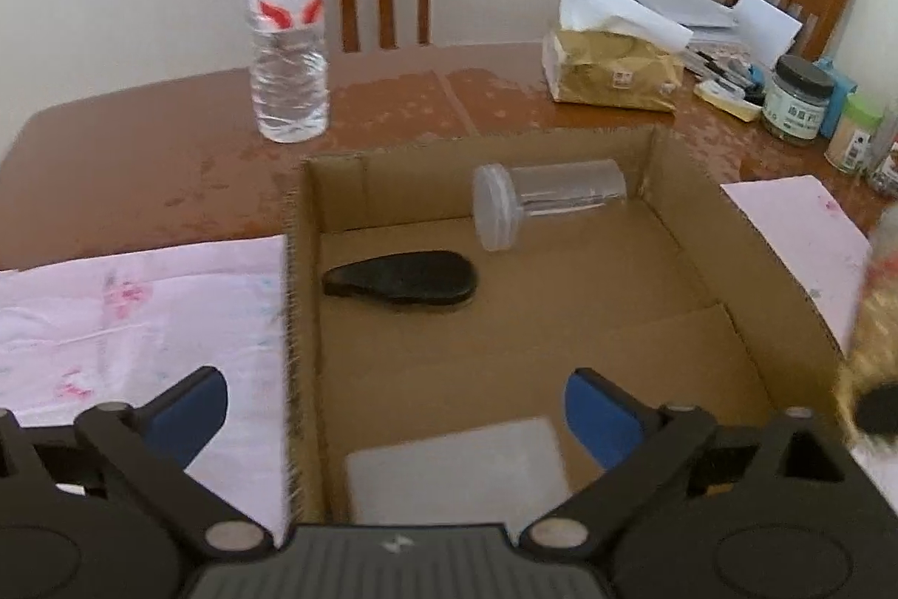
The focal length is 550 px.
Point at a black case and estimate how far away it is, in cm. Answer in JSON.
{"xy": [403, 279], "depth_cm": 30.6}
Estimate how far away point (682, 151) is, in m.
0.319
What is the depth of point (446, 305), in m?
0.307
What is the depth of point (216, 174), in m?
0.428
